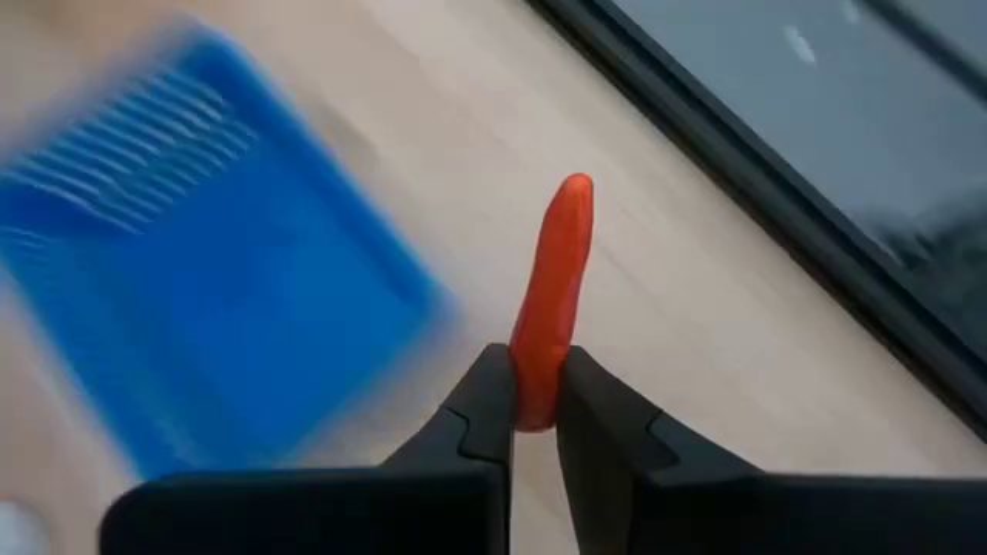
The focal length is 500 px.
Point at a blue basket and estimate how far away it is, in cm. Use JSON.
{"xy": [201, 293], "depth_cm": 22.8}
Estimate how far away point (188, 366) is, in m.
0.210
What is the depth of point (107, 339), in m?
0.183
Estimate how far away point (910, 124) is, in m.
0.238
